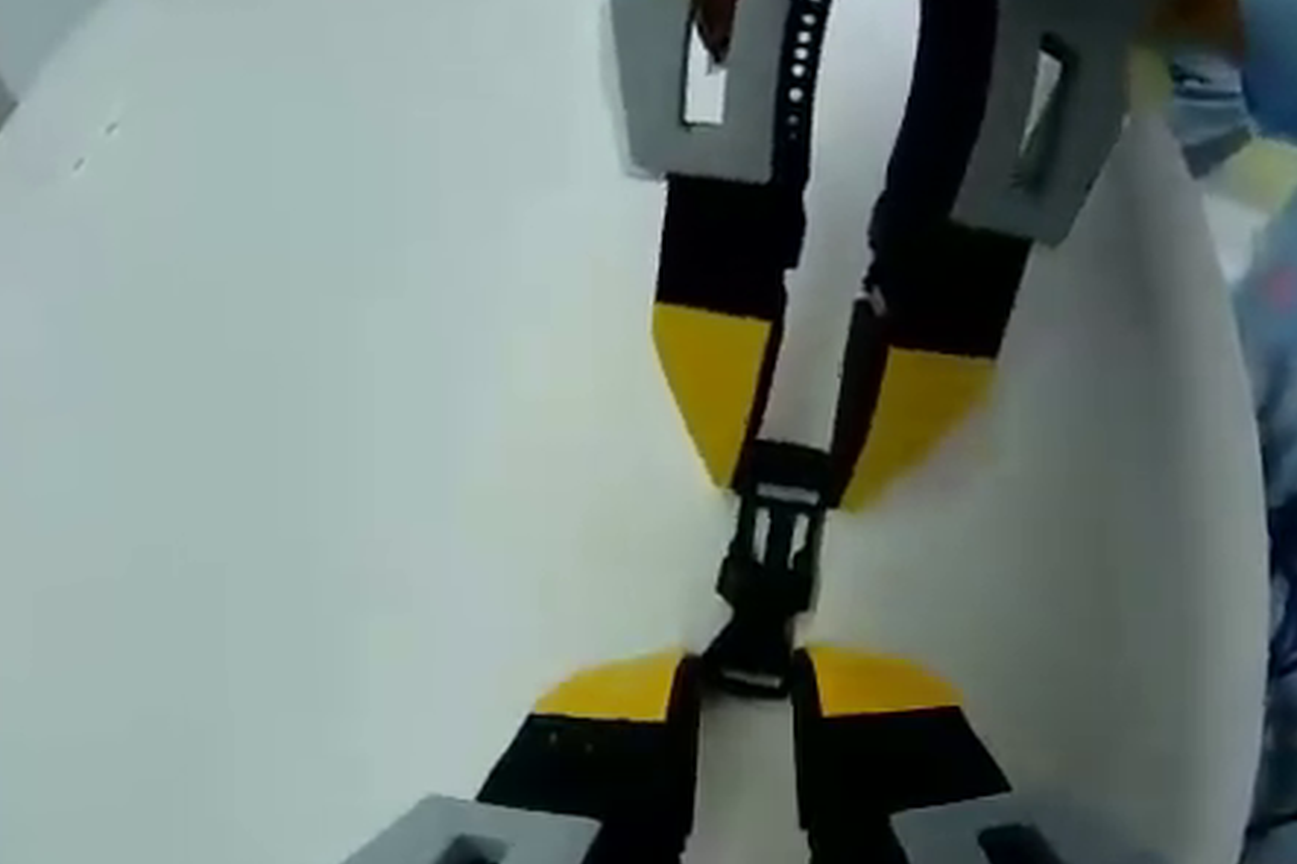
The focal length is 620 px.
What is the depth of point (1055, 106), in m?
0.08
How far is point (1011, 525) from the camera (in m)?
0.14
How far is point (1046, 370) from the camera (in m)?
0.16
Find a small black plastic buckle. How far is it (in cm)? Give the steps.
Pixel: (768, 572)
Edges: (721, 562), (816, 579)
Size in pixels = √((816 − 721)² + (579 − 562)²) = 97 px
Physical size ≈ 2.1 cm
Depth = focal length × physical size ÷ size in pixels = 620 × 2.1 ÷ 97 = 13.4 cm
